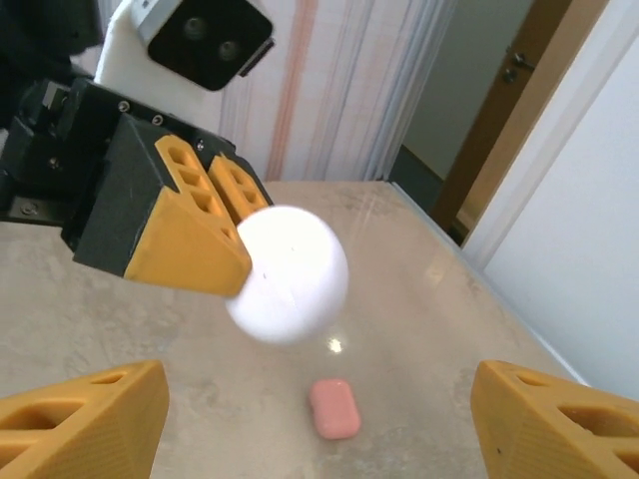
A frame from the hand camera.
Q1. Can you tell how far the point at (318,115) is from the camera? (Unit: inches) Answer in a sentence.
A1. The distance from the camera to the point at (318,115) comes out to 30.6 inches.

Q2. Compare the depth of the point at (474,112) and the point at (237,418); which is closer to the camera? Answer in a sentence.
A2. Between the point at (474,112) and the point at (237,418), the one more in the foreground is the point at (237,418).

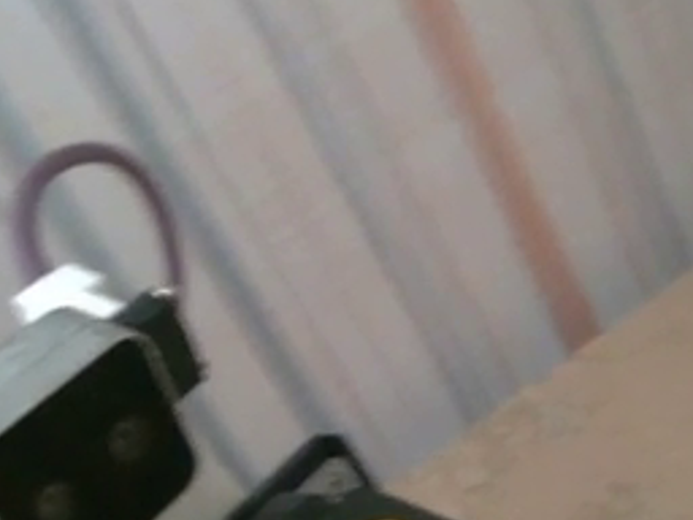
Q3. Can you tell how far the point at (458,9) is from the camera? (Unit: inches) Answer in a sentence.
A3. The distance from the camera to the point at (458,9) comes out to 31.5 inches.

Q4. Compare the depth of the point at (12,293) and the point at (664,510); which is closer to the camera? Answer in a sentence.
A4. Between the point at (12,293) and the point at (664,510), the one more in the foreground is the point at (664,510).

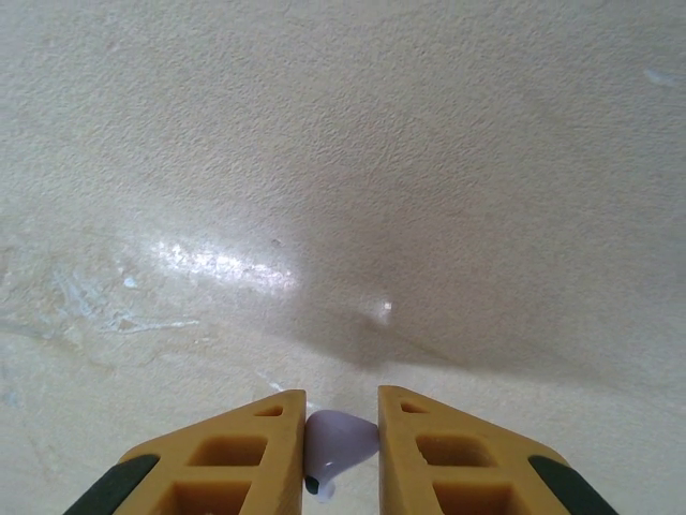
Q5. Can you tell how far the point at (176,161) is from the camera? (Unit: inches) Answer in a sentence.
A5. The distance from the camera to the point at (176,161) comes out to 3.7 inches.

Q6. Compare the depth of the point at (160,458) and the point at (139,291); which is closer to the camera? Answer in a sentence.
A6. Between the point at (160,458) and the point at (139,291), the one more in the foreground is the point at (160,458).

